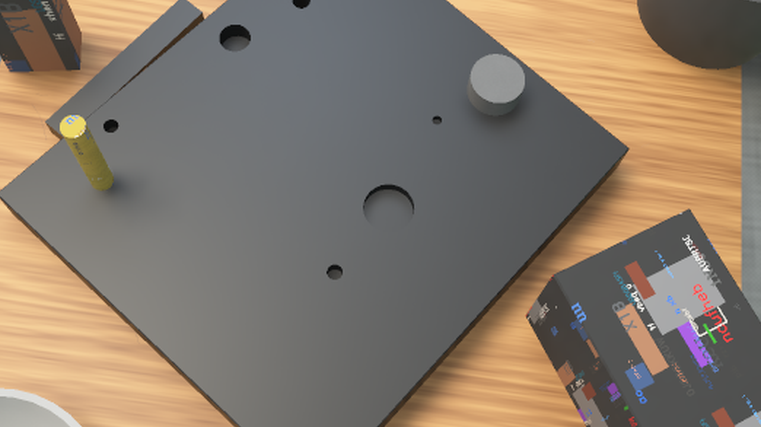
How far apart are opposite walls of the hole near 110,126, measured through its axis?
about 6 millimeters
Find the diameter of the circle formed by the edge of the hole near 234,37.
about 14 millimeters
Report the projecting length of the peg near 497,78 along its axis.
about 13 millimeters
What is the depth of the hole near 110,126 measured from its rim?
about 8 millimeters
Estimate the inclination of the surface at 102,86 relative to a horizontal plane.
about 0 degrees
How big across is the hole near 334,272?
about 7 millimeters
